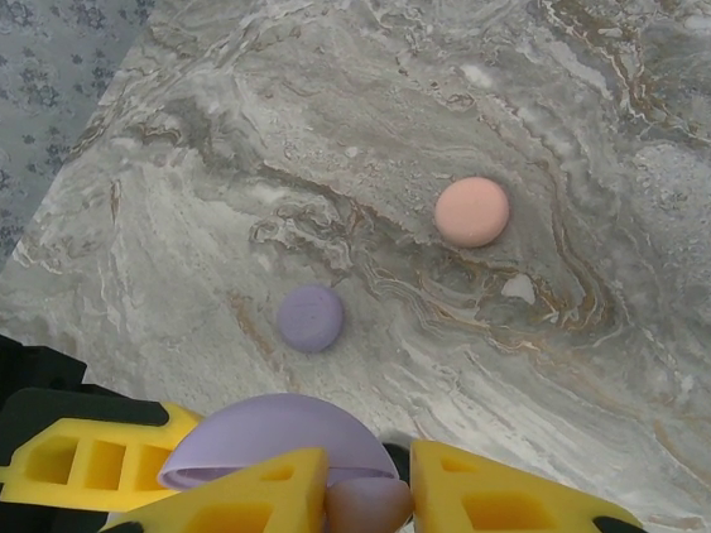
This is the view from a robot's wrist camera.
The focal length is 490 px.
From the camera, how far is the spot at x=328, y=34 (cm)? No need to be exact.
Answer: 47 cm.
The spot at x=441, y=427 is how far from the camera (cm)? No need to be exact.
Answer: 30 cm.
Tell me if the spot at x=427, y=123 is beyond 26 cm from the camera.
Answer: Yes.
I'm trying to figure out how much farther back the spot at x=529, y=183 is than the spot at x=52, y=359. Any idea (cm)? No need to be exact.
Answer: 19 cm.
